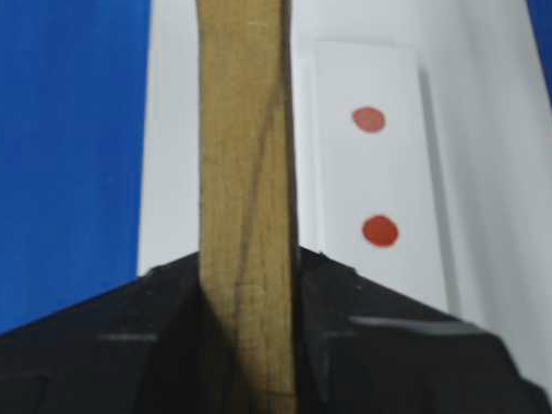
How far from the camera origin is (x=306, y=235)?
13.13 inches

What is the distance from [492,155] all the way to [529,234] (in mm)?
46

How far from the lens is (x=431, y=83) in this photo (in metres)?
0.391

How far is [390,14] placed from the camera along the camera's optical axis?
40.9 cm

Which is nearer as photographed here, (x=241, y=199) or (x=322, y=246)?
(x=241, y=199)

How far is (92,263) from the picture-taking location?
32.3cm

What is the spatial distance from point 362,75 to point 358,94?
13 mm

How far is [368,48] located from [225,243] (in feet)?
0.882

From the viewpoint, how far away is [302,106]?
366 millimetres

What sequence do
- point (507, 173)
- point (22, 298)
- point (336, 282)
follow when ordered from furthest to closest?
point (507, 173) > point (22, 298) > point (336, 282)

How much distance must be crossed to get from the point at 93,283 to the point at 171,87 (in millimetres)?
112

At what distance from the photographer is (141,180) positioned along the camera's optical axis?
1.130 feet

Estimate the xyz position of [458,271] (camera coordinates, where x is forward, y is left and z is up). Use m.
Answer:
(0.343, -0.088, -0.031)

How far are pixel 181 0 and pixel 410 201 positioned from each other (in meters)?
0.172

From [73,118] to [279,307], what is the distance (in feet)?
0.857

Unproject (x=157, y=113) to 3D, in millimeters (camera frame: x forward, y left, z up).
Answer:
(361, 60, 48)

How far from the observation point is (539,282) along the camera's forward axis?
0.346 m

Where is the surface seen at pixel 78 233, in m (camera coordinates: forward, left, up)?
(0.328, 0.092, -0.012)

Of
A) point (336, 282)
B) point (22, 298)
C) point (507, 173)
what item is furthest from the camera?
point (507, 173)

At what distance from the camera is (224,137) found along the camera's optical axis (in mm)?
127

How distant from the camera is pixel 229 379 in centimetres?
12.1

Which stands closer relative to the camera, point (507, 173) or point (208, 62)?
point (208, 62)

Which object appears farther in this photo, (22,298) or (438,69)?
(438,69)
